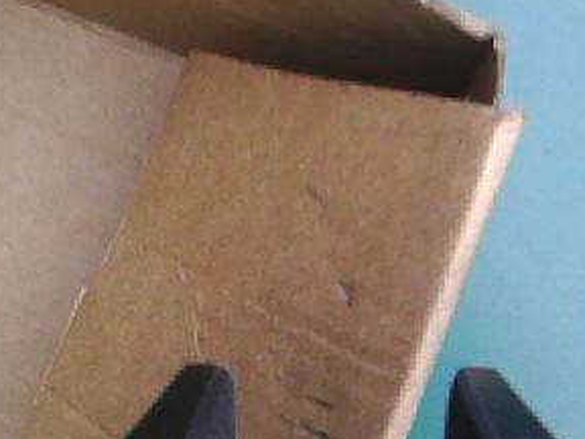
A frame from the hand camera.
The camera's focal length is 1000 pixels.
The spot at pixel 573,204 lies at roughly 27 cm from the camera.
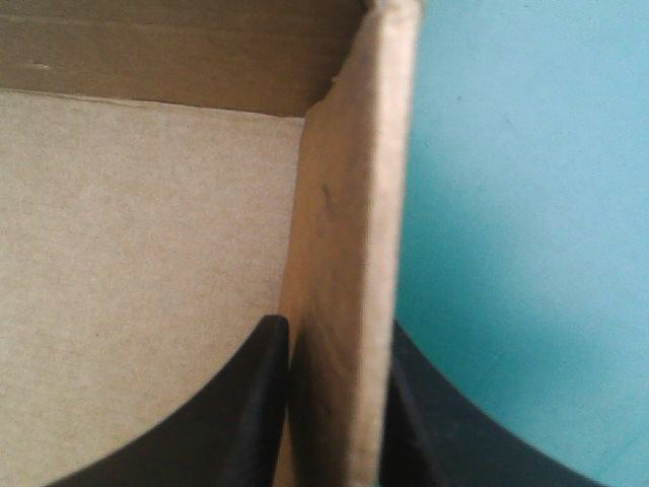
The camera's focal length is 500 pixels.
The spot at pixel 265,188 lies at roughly 15 cm from the camera.
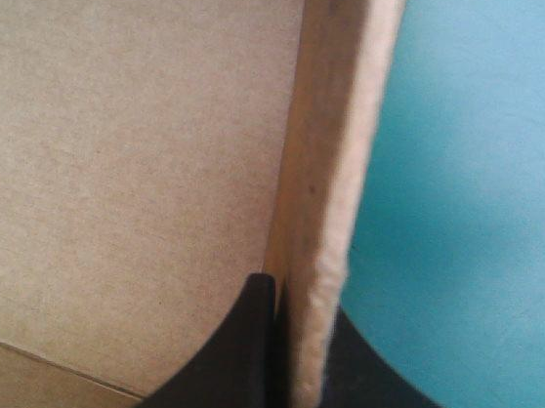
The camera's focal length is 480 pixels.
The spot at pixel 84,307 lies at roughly 20 cm from the camera.
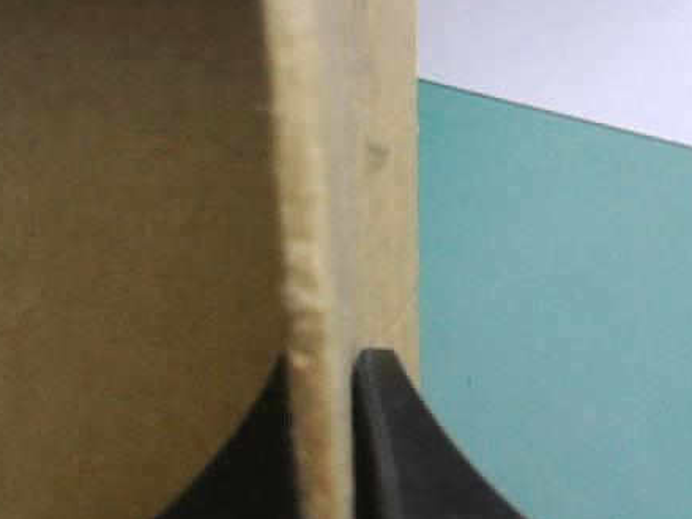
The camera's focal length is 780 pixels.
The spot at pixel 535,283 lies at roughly 52 cm from the camera.
